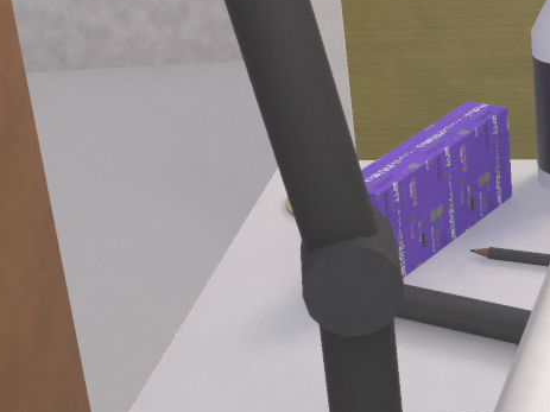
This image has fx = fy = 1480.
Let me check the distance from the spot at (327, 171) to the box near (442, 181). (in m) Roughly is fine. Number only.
0.40
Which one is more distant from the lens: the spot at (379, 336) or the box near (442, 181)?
box near (442, 181)
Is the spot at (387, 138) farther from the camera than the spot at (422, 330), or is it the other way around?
spot at (387, 138)
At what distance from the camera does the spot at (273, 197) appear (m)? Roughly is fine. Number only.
1.30
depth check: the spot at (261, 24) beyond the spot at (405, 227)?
no
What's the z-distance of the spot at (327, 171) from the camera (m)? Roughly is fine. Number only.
0.76
